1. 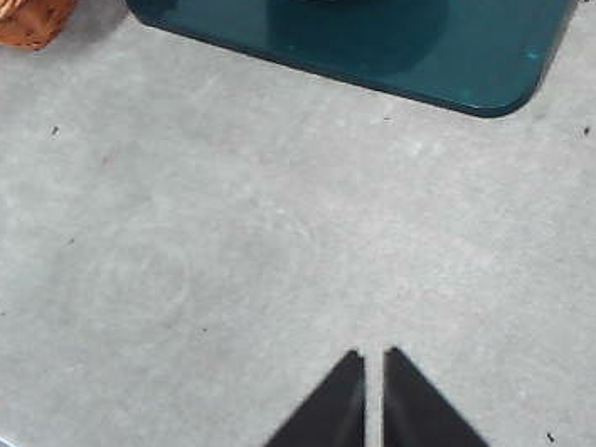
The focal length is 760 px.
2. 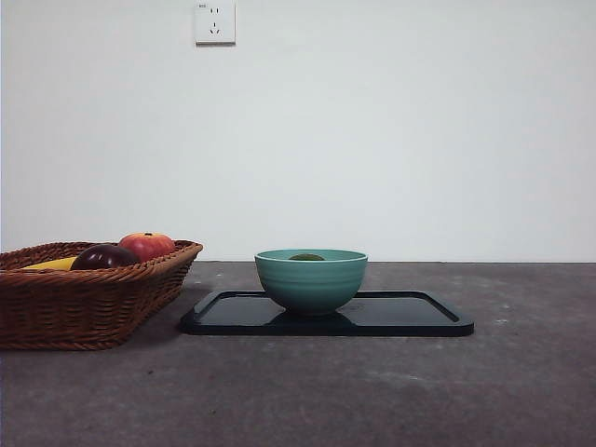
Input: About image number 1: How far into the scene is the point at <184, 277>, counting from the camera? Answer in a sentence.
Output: The point at <184, 277> is at a depth of 39.2 centimeters.
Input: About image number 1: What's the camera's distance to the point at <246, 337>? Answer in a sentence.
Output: The distance from the camera to the point at <246, 337> is 36.8 centimeters.
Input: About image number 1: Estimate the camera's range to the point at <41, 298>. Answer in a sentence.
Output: The camera's distance to the point at <41, 298> comes out to 41.0 centimeters.
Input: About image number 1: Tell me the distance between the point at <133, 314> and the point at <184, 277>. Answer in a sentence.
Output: The distance of the point at <133, 314> from the point at <184, 277> is about 3.0 centimeters.
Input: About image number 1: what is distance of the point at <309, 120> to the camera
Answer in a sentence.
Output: The distance between the lens and the point at <309, 120> is 41.4 centimeters.
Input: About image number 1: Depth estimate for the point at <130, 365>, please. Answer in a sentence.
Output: The point at <130, 365> has a depth from the camera of 37.8 centimeters.
